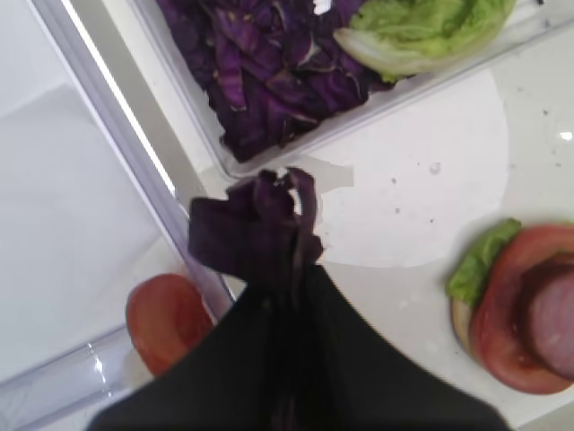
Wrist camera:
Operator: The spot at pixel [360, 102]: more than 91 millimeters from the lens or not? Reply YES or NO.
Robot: YES.
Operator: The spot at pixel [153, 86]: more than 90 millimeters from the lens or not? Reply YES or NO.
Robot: YES.
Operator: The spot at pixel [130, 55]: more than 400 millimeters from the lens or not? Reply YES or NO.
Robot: NO.
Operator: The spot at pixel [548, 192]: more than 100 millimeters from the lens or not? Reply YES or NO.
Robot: YES.
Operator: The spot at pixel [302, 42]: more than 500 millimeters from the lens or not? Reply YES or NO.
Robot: NO.
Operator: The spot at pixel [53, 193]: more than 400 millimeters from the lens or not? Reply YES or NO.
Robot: NO.
